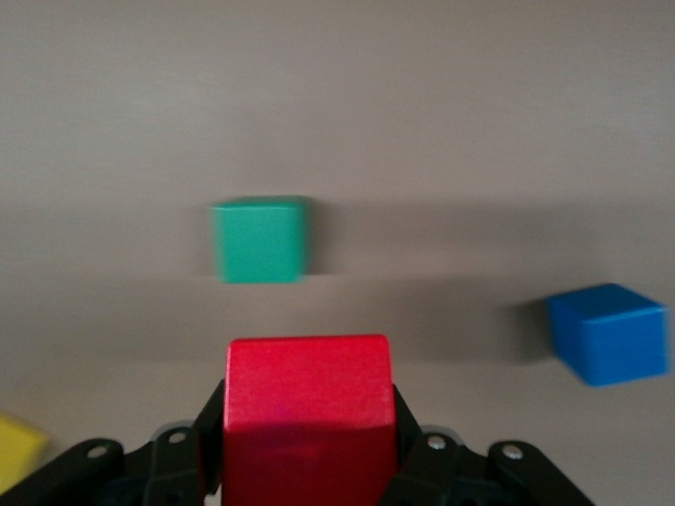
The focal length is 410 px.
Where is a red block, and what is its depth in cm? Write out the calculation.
Pixel: (307, 419)
Edges: (223, 420), (396, 420)
Apparent size = 396 - 223 = 173 px
Real size: about 5.1 cm
Distance from the camera = focal length * real size / apparent size = 410 * 5.1 / 173 = 12.1 cm
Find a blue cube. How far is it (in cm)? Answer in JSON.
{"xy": [611, 332], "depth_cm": 24.8}
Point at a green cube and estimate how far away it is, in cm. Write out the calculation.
Pixel: (261, 240)
Edges: (259, 201), (261, 282)
Apparent size = sqrt((261 - 259)^2 + (282 - 201)^2) = 81 px
Real size: about 4.7 cm
Distance from the camera = focal length * real size / apparent size = 410 * 4.7 / 81 = 23.8 cm
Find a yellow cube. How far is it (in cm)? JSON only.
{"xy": [18, 448], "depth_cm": 31.7}
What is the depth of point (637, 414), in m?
0.314
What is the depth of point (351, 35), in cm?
25.8
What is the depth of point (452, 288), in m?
0.294
